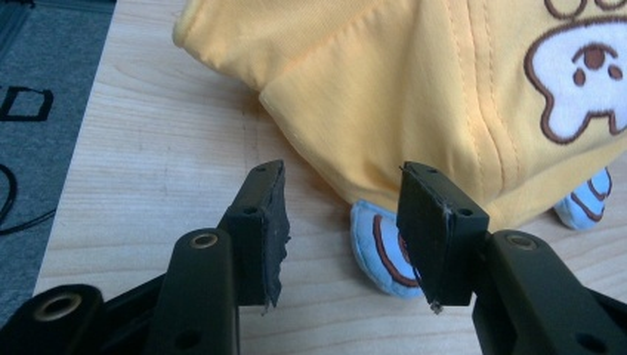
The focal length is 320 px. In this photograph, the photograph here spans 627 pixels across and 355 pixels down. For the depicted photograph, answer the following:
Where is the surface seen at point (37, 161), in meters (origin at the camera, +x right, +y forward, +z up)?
(-0.742, 0.858, 0.041)

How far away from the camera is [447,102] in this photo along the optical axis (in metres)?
0.114

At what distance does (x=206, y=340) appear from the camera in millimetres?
48

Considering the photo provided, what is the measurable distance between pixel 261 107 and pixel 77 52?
1.227 m

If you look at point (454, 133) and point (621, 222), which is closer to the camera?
point (454, 133)

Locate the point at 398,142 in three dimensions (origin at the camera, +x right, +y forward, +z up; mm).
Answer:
(35, 129, 14)

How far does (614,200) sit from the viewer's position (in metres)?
0.194

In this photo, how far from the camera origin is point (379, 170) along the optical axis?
135mm

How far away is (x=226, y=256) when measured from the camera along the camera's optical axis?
0.065 meters

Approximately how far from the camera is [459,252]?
7.5cm

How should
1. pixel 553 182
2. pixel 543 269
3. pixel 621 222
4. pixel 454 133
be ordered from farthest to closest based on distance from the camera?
pixel 621 222 > pixel 553 182 > pixel 454 133 > pixel 543 269

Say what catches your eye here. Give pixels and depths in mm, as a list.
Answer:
- cap [413, 95]: 119 mm

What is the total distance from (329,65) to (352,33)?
0.048ft

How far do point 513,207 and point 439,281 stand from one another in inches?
3.33

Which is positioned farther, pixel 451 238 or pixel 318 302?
pixel 318 302

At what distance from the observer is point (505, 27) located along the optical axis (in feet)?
0.366

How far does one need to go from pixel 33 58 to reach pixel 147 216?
1267mm

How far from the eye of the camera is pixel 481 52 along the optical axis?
0.112 metres
